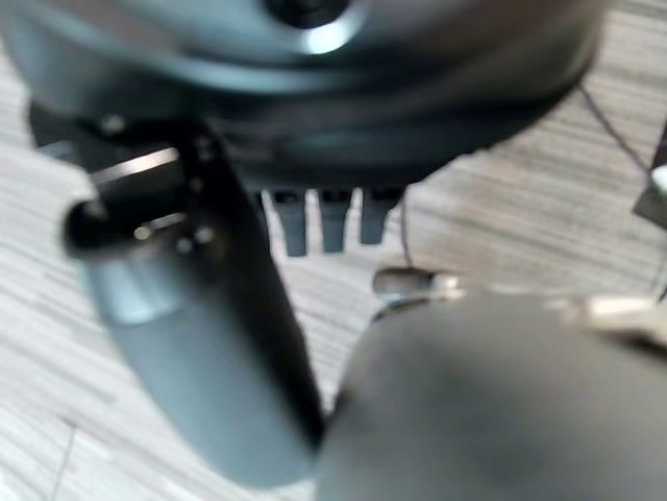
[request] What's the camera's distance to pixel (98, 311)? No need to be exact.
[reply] Roughly 5 cm from the viewpoint.
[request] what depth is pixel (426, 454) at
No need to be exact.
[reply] It's roughly 7 cm from the lens.
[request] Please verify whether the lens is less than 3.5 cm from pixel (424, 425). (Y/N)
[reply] N
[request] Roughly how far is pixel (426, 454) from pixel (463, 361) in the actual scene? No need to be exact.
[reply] Close to 3 cm.
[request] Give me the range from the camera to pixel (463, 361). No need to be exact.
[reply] It's roughly 9 cm from the lens.
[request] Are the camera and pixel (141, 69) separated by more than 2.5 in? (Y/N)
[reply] N
